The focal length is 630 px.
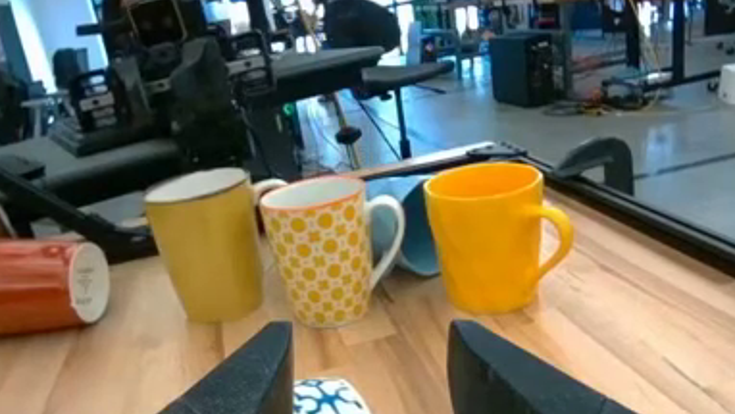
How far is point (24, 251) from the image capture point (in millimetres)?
556

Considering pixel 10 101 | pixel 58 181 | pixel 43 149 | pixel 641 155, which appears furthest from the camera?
pixel 10 101

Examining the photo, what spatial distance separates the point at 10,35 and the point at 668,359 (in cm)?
537.4

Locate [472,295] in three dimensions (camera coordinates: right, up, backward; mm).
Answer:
(80, -69, -485)

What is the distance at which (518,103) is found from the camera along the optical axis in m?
5.104

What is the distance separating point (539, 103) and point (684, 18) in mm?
1132

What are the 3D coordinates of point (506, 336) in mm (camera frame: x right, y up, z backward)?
(99, -93, -451)

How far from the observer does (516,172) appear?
19.61 inches

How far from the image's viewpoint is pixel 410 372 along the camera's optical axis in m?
0.425

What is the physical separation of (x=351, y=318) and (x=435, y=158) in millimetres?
432

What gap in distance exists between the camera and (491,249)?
45.9 cm

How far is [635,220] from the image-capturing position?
1.966ft

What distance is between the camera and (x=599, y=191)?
666 millimetres

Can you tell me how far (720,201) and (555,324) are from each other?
2799mm

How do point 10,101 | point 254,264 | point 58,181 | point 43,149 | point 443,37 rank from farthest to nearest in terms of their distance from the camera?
point 443,37, point 10,101, point 43,149, point 58,181, point 254,264

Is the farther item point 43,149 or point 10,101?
point 10,101

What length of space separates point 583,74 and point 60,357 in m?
5.277

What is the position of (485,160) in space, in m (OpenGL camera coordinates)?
(0.155, 0.060, -0.846)

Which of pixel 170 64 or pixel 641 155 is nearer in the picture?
pixel 170 64

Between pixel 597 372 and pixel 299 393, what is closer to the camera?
pixel 299 393

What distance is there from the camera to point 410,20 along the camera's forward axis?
5338mm

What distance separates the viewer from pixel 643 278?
50.7 centimetres

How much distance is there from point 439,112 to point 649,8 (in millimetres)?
1779
